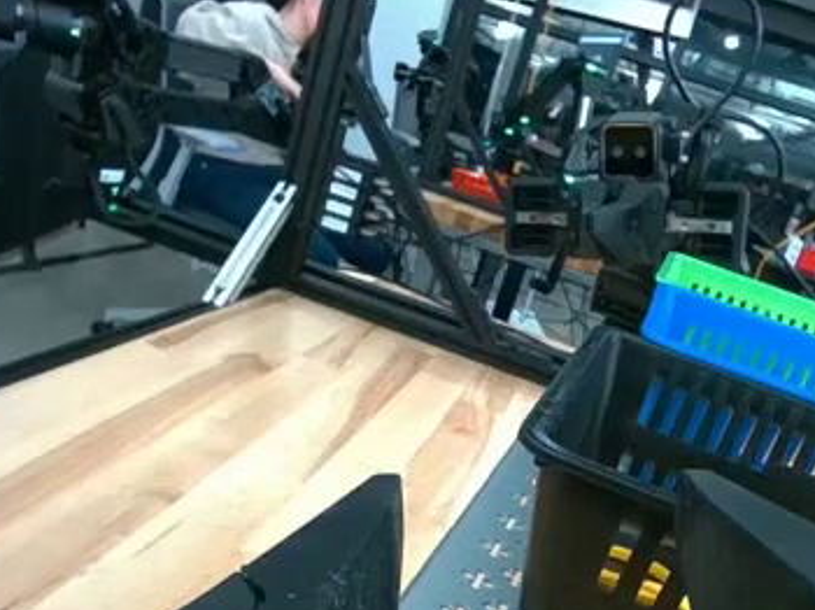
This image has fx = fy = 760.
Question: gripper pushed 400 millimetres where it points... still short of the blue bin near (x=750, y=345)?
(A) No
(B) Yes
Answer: A

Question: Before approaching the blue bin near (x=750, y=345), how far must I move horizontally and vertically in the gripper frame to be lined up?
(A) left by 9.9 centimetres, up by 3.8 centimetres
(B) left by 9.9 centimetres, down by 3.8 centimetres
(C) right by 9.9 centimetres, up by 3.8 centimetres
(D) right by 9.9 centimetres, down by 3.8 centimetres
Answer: D

